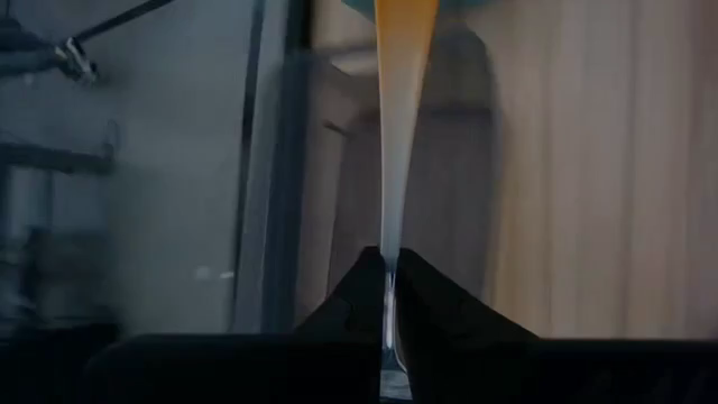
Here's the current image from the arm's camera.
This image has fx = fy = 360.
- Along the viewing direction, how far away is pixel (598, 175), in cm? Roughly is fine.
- 20 cm
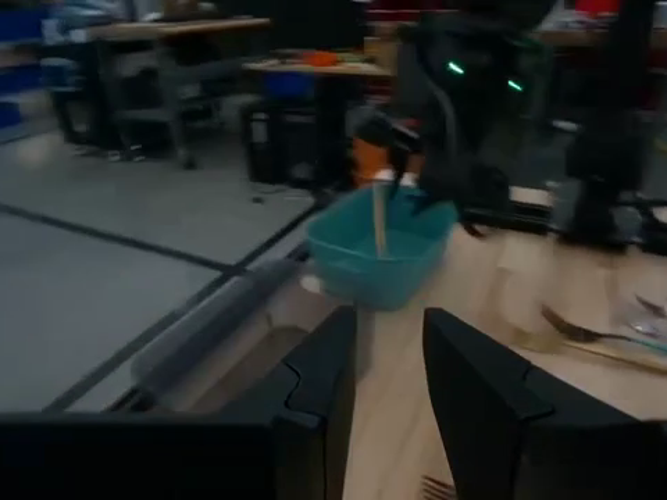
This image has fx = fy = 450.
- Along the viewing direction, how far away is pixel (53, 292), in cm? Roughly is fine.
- 216 cm
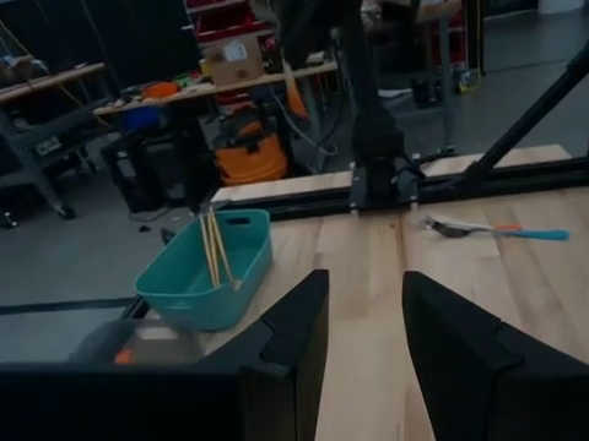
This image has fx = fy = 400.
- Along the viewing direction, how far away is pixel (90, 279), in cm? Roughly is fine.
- 251 cm
